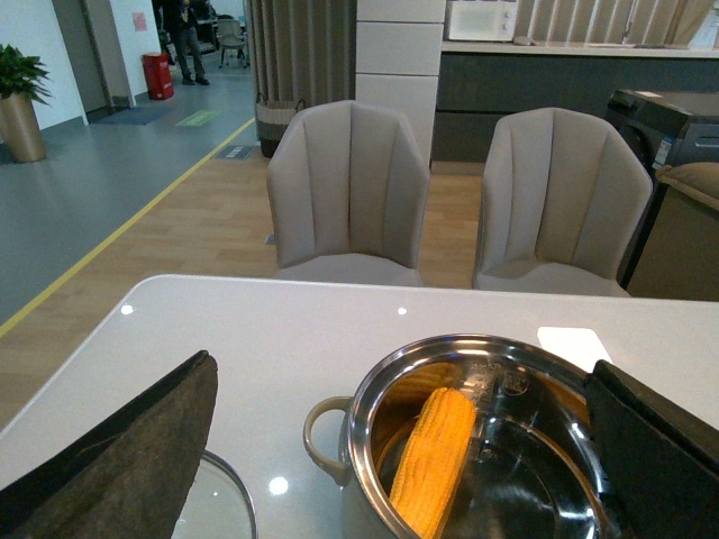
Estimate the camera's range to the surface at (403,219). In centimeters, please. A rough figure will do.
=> 138 cm
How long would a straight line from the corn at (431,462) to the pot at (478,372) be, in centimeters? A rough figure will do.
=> 10 cm
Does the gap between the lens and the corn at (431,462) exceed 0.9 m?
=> no
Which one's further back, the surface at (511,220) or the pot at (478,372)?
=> the surface at (511,220)
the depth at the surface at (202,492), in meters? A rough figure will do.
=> 0.45 m
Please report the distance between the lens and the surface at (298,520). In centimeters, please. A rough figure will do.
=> 43 cm
